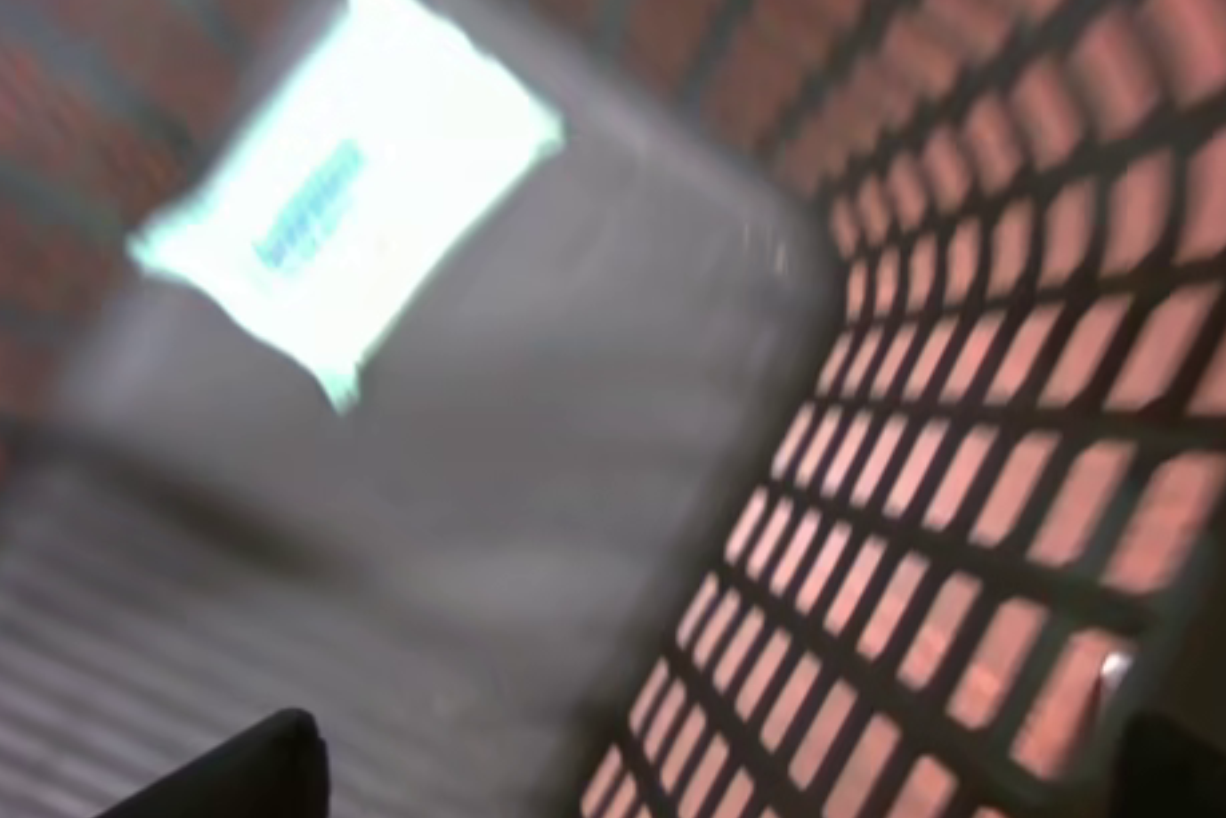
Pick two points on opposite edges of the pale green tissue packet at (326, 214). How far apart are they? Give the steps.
True size ≈ 13.0 cm
Edge pixels: (239, 322), (469, 40)
Size in the image = √((469 − 239)² + (322 − 40)²) = 364 px
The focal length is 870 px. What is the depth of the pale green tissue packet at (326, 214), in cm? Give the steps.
Distance from the camera = focal length × true size ÷ size in the image = 870 × 13.0 ÷ 364 = 31.1 cm
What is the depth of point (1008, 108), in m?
0.221
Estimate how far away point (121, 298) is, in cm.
29.3
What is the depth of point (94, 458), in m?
0.301
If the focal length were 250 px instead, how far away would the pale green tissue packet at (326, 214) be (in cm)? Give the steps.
Distance from the camera = focal length × true size ÷ size in the image = 250 × 13.0 ÷ 364 = 8.9 cm
